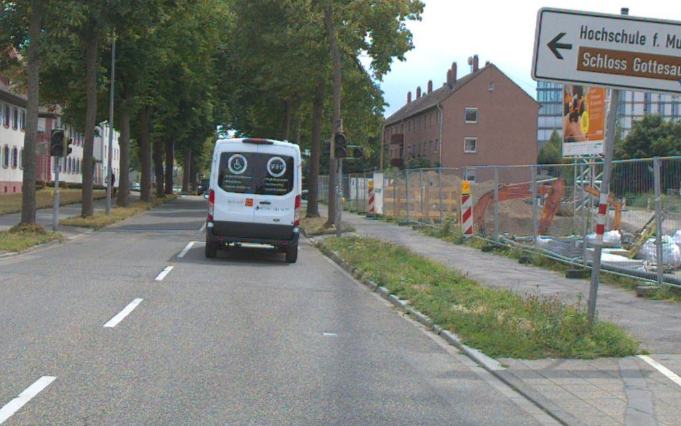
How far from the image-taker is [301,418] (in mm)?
7429

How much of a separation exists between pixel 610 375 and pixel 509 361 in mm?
942

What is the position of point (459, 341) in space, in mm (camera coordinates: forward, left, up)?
(11549, -1253, -1283)

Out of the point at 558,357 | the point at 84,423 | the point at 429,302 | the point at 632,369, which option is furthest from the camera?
the point at 429,302

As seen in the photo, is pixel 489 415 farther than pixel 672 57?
No

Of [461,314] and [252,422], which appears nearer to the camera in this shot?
[252,422]

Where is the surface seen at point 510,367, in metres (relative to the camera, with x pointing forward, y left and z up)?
(9.96, -1.54, -1.33)

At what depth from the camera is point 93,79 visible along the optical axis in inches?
1544

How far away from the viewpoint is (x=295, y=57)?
119ft

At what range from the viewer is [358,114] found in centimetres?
4423

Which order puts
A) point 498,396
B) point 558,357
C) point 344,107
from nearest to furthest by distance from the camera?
1. point 498,396
2. point 558,357
3. point 344,107

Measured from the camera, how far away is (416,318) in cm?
1408

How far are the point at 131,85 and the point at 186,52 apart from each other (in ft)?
42.7

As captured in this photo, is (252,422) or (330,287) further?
(330,287)

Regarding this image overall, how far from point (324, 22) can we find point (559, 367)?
27664 mm

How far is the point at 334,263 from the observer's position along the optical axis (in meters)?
24.9

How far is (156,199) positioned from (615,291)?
5414cm

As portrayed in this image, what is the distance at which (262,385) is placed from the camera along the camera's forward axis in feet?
28.0

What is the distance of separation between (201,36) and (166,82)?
3.19m

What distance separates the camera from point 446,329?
12276 mm

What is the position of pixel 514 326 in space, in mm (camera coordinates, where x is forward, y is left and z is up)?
(11500, -1813, -1125)

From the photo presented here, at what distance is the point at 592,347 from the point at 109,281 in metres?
8.86

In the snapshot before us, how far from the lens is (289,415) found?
7445mm
